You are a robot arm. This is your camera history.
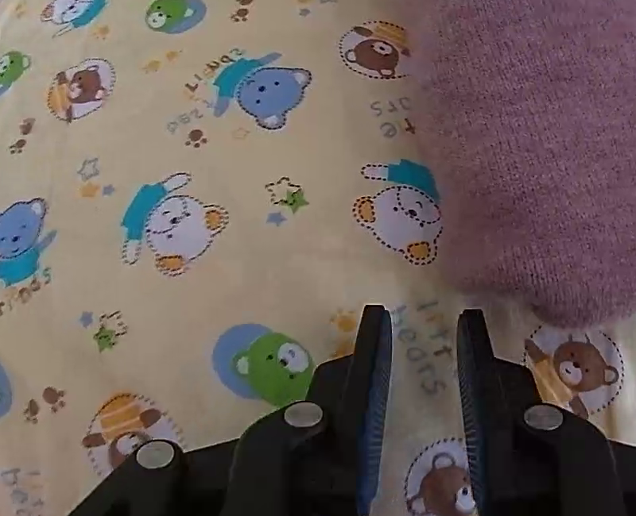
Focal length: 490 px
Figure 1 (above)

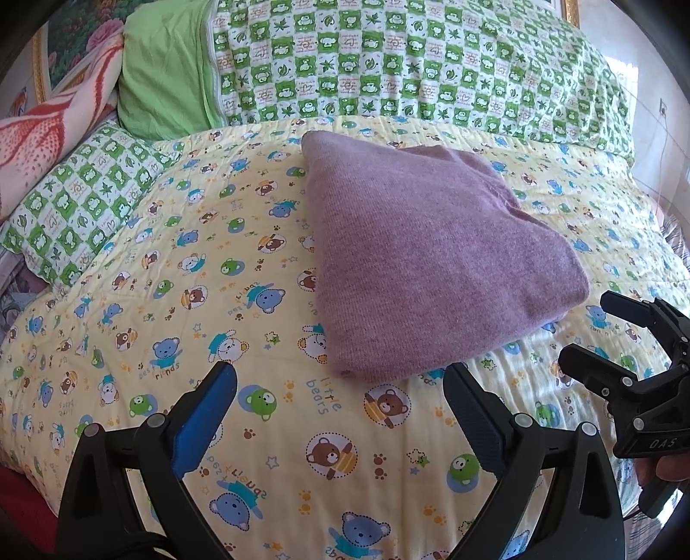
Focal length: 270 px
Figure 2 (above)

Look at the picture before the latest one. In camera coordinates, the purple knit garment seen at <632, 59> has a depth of 10 cm.
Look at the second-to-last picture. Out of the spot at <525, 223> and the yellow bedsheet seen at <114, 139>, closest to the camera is the spot at <525, 223>.
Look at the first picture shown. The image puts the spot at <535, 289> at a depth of 11 cm.
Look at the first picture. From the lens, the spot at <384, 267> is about 15 cm away.
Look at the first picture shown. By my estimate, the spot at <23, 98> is 18 cm from the camera.
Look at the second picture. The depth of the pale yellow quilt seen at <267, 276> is 26 cm.
